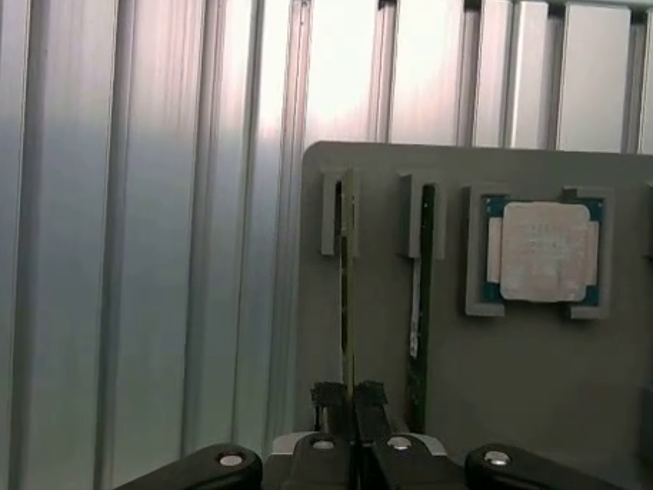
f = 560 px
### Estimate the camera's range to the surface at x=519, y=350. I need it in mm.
259

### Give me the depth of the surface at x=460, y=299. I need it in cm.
25.6

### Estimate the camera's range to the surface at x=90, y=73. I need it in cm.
25.4

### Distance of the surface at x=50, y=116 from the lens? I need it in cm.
25.4

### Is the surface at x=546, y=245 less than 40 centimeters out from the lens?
yes

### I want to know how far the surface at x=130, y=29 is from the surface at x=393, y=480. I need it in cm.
23.8

